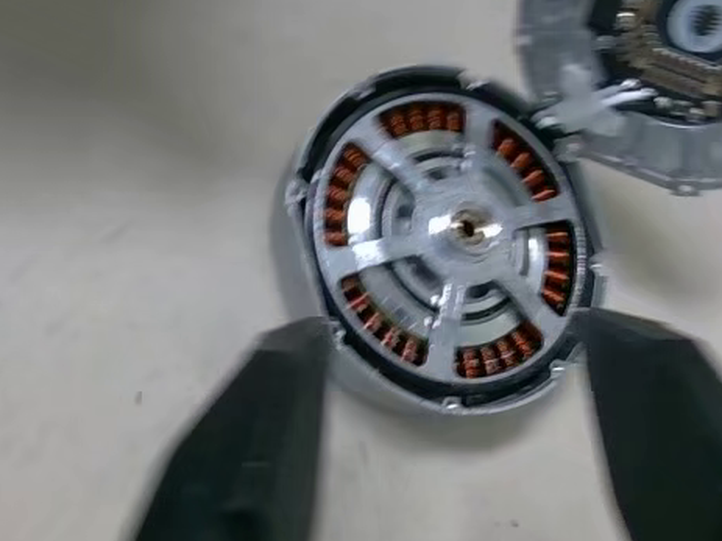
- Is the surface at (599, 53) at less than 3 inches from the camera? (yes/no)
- no
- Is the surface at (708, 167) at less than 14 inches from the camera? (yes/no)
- yes
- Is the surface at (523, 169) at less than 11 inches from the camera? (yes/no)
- yes
